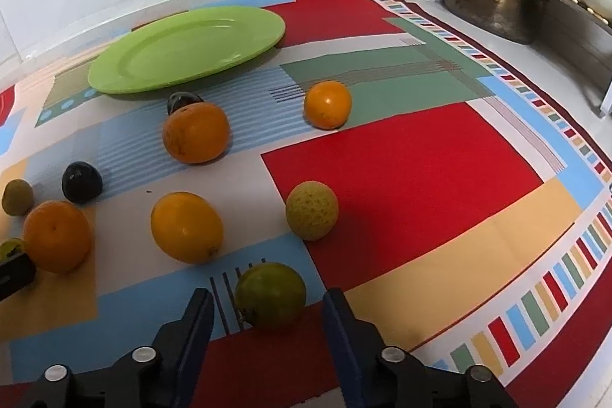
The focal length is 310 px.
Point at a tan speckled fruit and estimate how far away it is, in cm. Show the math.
Location: (312, 204)
Edge pixels: (312, 180), (312, 240)
Size in the image = 240 - 180 = 60 px
Physical size ≈ 2.7 cm
Depth = focal length * physical size / size in the image = 310 * 2.7 / 60 = 13.9 cm
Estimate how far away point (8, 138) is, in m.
0.256
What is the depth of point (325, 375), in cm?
11.2
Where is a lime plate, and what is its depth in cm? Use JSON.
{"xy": [183, 47], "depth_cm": 29.9}
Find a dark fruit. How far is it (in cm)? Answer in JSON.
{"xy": [83, 183], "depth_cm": 16.8}
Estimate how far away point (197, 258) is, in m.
0.133
